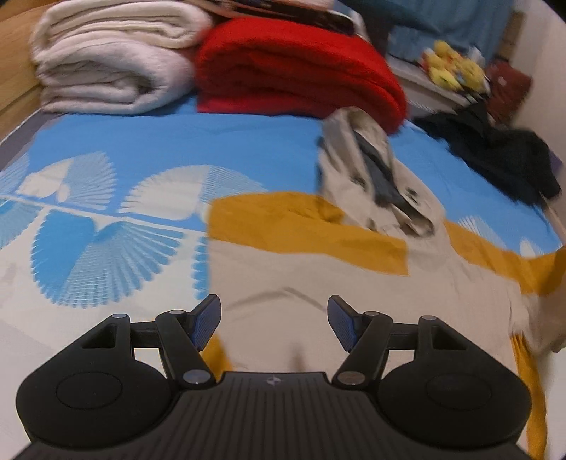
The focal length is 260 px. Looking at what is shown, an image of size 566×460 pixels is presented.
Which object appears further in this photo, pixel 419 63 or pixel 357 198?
pixel 419 63

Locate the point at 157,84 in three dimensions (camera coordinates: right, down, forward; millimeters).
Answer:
(-282, -359, 492)

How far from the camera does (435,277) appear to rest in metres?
0.36

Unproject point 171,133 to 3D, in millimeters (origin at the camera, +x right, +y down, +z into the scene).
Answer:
(-239, -234, 523)

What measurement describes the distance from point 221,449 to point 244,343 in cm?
23.1

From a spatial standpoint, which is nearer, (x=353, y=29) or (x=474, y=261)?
(x=474, y=261)

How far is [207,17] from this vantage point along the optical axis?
1.568 feet

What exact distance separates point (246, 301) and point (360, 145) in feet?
1.30

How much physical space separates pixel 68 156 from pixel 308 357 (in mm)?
611

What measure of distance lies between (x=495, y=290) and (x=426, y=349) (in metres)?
0.47

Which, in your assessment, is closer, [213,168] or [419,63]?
[213,168]

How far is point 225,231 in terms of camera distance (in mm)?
349

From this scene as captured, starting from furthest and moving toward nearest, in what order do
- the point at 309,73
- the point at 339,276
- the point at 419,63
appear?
the point at 419,63, the point at 309,73, the point at 339,276

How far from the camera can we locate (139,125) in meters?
0.53

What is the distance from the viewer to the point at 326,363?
10.26 inches

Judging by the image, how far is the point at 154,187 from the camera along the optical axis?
0.41 metres

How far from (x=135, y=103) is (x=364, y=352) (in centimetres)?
71.0

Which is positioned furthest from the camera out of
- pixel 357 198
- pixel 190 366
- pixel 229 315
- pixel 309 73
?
pixel 309 73

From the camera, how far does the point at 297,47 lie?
1.516ft

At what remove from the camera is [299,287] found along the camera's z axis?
306 mm

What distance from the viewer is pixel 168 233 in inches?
13.98

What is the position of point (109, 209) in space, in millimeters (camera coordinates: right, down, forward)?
(-276, -46, 363)

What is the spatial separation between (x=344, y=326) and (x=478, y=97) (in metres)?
1.60
